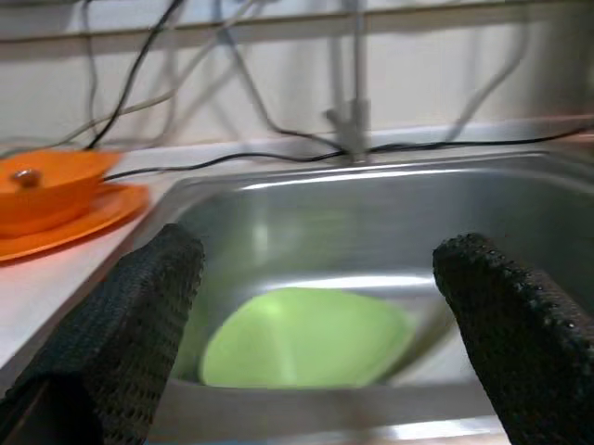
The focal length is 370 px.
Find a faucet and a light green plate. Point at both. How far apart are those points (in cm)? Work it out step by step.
Faucet: pixel (349, 124), depth ≈ 49.0 cm
Light green plate: pixel (293, 337), depth ≈ 46.6 cm
Difference in the image plane ≈ 28.3 cm
Depth difference = 49.0 − 46.6 = 2.4 cm
Distance = √(difference in the image plane² + depth difference²) = √(28.3² + 2.4²) = 28.4 cm
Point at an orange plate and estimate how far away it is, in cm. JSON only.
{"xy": [116, 201], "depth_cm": 44.9}
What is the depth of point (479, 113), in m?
0.580
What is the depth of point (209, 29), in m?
0.522
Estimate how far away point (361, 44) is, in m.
0.480
